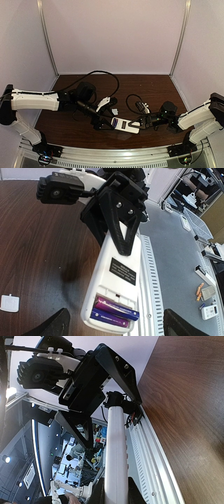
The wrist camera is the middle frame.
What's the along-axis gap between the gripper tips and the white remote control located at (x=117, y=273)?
32 mm.
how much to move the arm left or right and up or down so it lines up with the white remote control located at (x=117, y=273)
1 mm to the right / 25 mm up.
